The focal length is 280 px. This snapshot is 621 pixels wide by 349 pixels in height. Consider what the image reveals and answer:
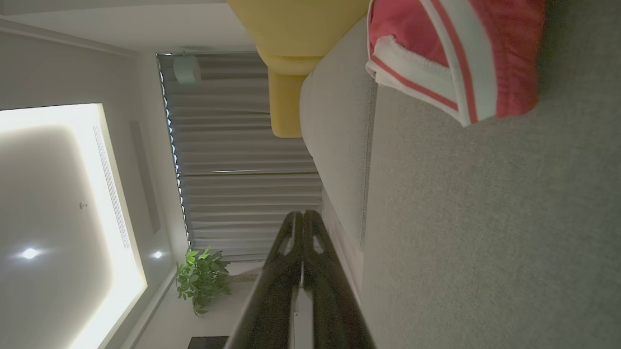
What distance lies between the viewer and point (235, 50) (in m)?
3.219

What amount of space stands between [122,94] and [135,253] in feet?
5.999

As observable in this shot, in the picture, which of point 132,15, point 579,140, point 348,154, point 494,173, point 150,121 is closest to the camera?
point 579,140

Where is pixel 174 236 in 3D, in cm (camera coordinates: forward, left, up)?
(399.5, 203.3, -93.4)

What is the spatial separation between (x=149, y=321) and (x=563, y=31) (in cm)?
407.9

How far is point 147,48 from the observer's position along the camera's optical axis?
301.7 cm

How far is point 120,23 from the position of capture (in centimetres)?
192.3

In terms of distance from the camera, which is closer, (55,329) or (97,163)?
(55,329)

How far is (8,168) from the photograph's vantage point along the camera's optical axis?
1.815 metres

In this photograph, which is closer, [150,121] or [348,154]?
[348,154]

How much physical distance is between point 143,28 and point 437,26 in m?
2.568

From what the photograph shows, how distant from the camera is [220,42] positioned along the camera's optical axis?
8.977 feet

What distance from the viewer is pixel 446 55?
144 millimetres

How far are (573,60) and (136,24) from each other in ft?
8.295

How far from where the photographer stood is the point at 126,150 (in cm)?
310.5

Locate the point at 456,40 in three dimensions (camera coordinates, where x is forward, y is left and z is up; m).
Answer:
(0.138, -0.070, 0.064)

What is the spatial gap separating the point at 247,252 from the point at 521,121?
171.44 inches

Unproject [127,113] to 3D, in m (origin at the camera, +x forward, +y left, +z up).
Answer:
(3.169, 2.129, 0.706)

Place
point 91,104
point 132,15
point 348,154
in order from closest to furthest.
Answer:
point 348,154, point 132,15, point 91,104

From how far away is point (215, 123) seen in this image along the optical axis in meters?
3.623

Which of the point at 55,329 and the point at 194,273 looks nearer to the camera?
the point at 55,329

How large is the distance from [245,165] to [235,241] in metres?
1.204

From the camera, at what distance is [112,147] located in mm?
2869
